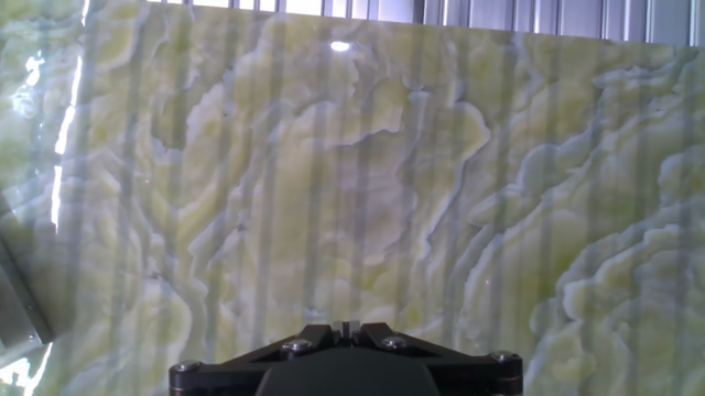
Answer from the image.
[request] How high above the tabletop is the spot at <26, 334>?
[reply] 1.5 centimetres
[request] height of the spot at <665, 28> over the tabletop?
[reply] 0.0 centimetres
